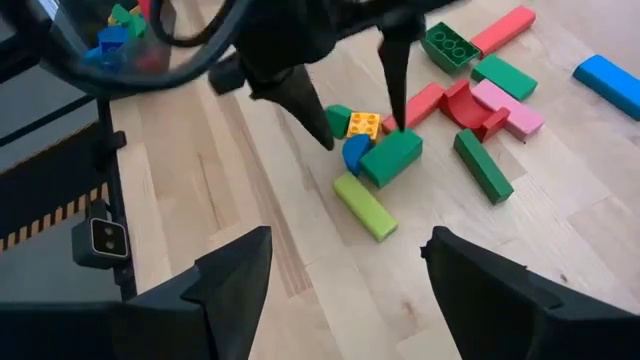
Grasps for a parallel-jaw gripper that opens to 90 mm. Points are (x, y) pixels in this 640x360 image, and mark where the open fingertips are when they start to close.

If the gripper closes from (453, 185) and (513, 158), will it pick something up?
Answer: Yes

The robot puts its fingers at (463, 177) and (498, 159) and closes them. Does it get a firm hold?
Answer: Yes

